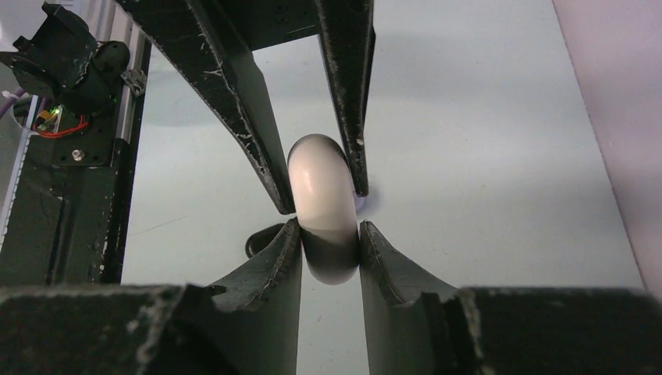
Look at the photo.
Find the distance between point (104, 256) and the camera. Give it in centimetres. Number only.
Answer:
41.3
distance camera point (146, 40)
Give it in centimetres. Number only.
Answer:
52.0
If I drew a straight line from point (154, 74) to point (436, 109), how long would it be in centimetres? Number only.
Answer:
43.4
